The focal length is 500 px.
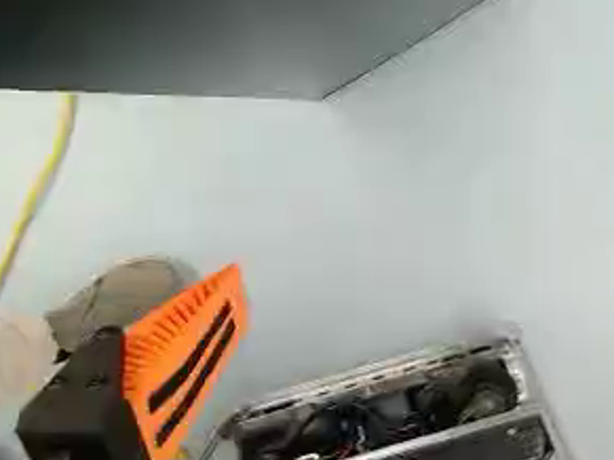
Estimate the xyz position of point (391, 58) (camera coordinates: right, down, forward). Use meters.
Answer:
(0.140, -0.294, 0.837)

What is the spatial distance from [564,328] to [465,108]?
0.462 metres

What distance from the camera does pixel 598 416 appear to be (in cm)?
92.7

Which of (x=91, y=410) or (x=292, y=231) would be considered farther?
(x=292, y=231)

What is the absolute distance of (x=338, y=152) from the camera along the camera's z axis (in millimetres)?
897

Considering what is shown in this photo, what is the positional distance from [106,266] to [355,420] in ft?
1.708

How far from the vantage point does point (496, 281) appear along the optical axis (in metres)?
0.906

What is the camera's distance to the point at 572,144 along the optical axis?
2.712 feet

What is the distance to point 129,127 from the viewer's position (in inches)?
37.68

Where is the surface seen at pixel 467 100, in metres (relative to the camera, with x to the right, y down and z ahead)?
(0.279, -0.229, 0.845)

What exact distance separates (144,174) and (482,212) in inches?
23.51

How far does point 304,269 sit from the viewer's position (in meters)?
0.965

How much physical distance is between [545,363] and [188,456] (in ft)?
2.241

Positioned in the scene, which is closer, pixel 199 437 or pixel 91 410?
pixel 91 410

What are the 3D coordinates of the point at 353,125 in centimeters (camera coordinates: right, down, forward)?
(8.0, -18.2, 88.2)

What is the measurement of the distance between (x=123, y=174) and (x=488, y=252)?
2.160ft

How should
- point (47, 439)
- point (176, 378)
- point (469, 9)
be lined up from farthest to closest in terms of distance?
1. point (469, 9)
2. point (176, 378)
3. point (47, 439)

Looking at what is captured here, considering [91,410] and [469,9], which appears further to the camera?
[469,9]

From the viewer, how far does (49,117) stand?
3.211ft

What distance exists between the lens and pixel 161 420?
14.8cm

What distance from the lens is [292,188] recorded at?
92.9 centimetres

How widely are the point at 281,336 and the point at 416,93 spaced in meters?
0.511

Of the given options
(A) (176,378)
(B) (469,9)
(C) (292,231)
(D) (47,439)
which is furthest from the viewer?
(C) (292,231)
